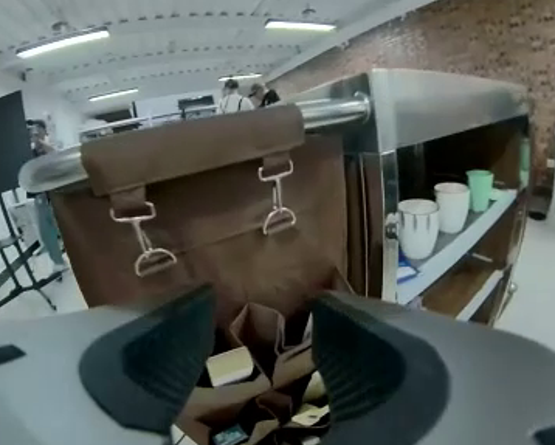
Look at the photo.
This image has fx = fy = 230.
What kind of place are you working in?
I'm in a bright indoor room with ceiling lights and a brick wall, next to a metal cart.

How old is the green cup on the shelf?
Can't tell from the photo.

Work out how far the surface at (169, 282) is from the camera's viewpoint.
That's 18.3 cm.

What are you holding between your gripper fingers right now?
Nothing, as far as I can see.

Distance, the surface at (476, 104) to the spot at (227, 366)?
That's roughly 45.7 cm.

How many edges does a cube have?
Twelve.

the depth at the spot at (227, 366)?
The depth is 16.2 cm.

